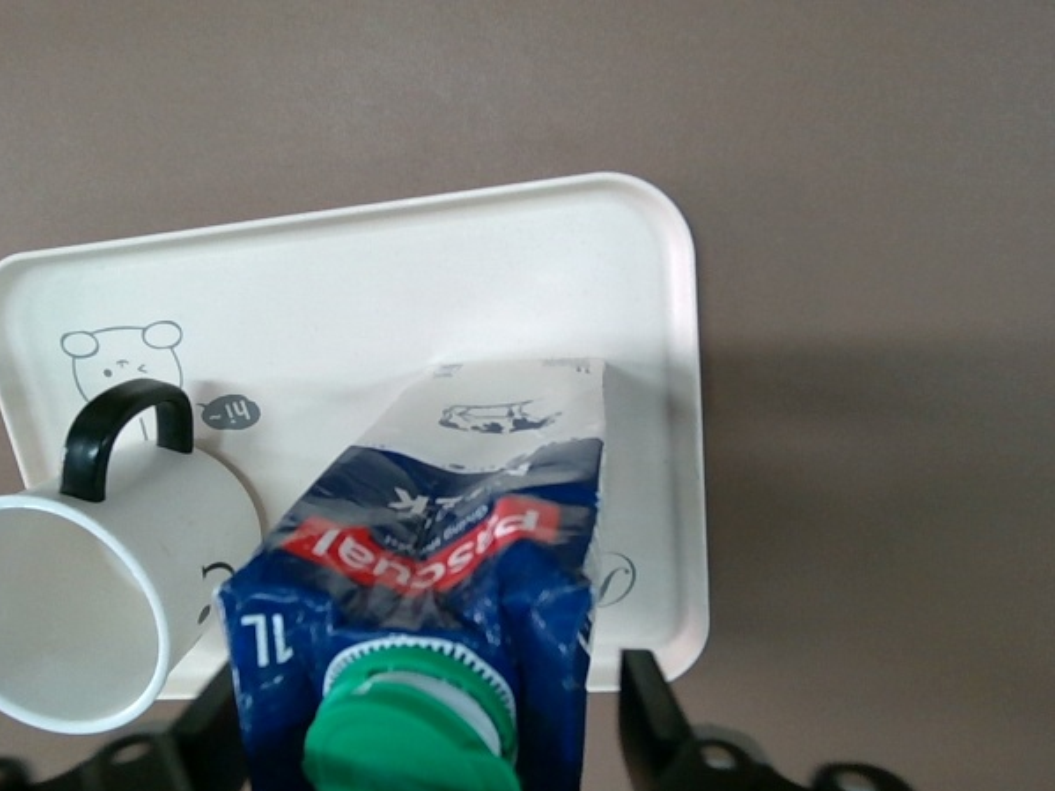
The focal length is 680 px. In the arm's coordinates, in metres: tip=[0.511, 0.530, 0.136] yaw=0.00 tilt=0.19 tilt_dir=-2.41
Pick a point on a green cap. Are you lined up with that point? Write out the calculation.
Green cap: at (411, 735)
Going straight down, the gripper lands at: (513, 486)
Gap right in the image ≈ 0.008 m, after correcting for the viewing angle (in raw pixels, the point is left of the landing spot)
Gap up in the image ≈ 0.032 m, after correcting for the viewing angle (in raw pixels, the point is below the landing spot)
Image right, in the arm's axes = (cos(yaw), sin(yaw)) = (cos(0.00), sin(0.00)) = (1.000, 0.000)
Image up, in the arm's axes = (-sin(yaw), cos(yaw)) = (0.000, 1.000)
Move = gap right × image right + gap up × image up = 0.008 × (1.000, 0.000) + 0.032 × (0.000, 1.000) = (0.008, 0.032) m
Goal = tip + move = (0.511, 0.530) + (0.008, 0.032) = (0.519, 0.562) m
Length of the move = √(0.008² + 0.032²) = 0.033 m
Lined up (within 0.02 m)? 0.033 ≥ 0.02, so no
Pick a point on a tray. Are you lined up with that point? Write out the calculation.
Tray: at (298, 321)
Going straight down, the gripper lands at: (513, 486)
Gap right in the image ≈ -0.091 m
Gap up in the image ≈ 0.072 m
Image right, in the arm's axes = (cos(yaw), sin(yaw)) = (cos(0.00), sin(0.00)) = (1.000, 0.000)
Image up, in the arm's axes = (-sin(yaw), cos(yaw)) = (0.000, 1.000)
Move = gap right × image right + gap up × image up = -0.091 × (1.000, 0.000) + 0.072 × (0.000, 1.000) = (-0.091, 0.072) m
Goal = tip + move = (0.511, 0.530) + (-0.091, 0.072) = (0.420, 0.602) m
Length of the move = √((-0.091)² + 0.072²) = 0.116 m
Lined up (within 0.02 m)? 0.116 ≥ 0.02, so no
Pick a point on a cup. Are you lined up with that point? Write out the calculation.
Cup: at (71, 591)
Going straight down, the gripper lands at: (513, 486)
Gap right in the image ≈ -0.188 m
Gap up in the image ≈ -0.041 m
Image right, in the arm's axes = (cos(yaw), sin(yaw)) = (cos(0.00), sin(0.00)) = (1.000, 0.000)
Image up, in the arm's axes = (-sin(yaw), cos(yaw)) = (0.000, 1.000)
Move = gap right × image right + gap up × image up = -0.188 × (1.000, 0.000) + (-0.041) × (0.000, 1.000) = (-0.188, -0.041) m
Goal = tip + move = (0.511, 0.530) + (-0.188, -0.041) = (0.323, 0.489) m
Length of the move = √((-0.188)² + (-0.041)²) = 0.192 m
Lined up (within 0.02 m)? 0.192 ≥ 0.02, so no
